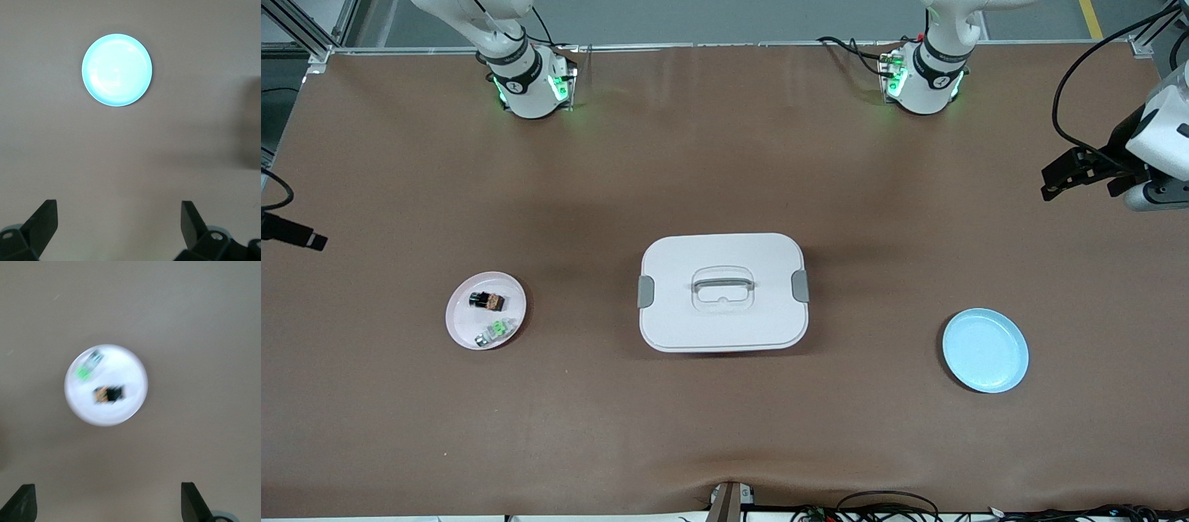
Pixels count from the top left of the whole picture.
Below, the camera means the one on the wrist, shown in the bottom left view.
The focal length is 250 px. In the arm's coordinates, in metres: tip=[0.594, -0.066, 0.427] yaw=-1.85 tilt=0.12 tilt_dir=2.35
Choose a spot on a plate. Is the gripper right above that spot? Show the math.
Plate: at (127, 371)
Going straight down, the gripper lands at: (128, 383)
Gap right in the picture ≈ -0.004 m
Gap up in the picture ≈ 0.027 m
Picture right, in the arm's axes = (cos(yaw), sin(yaw)) = (cos(-1.85), sin(-1.85)) = (-0.276, -0.961)
Picture up, in the arm's axes = (-sin(yaw), cos(yaw)) = (0.961, -0.276)
Move = gap right × picture right + gap up × picture up = -0.004 × (-0.276, -0.961) + 0.027 × (0.961, -0.276) = (0.027, -0.004) m
Goal = tip + move = (0.594, -0.066) + (0.027, -0.004) = (0.621, -0.070) m
Distance to move = √(0.027² + (-0.004)²) = 0.027 m
Lined up (within 0.02 m)? 0.027 ≥ 0.02, so no
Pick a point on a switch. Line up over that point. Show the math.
Switch: at (110, 392)
Going straight down, the gripper lands at: (128, 383)
Gap right in the picture ≈ -0.044 m
Gap up in the picture ≈ -0.022 m
Picture right, in the arm's axes = (cos(yaw), sin(yaw)) = (cos(-1.85), sin(-1.85)) = (-0.276, -0.961)
Picture up, in the arm's axes = (-sin(yaw), cos(yaw)) = (0.961, -0.276)
Move = gap right × picture right + gap up × picture up = -0.044 × (-0.276, -0.961) + (-0.022) × (0.961, -0.276) = (-0.009, 0.048) m
Goal = tip + move = (0.594, -0.066) + (-0.009, 0.048) = (0.585, -0.018) m
Distance to move = √((-0.009)² + 0.048²) = 0.049 m
Lined up before the move (within 0.02 m)? 0.049 ≥ 0.02, so no
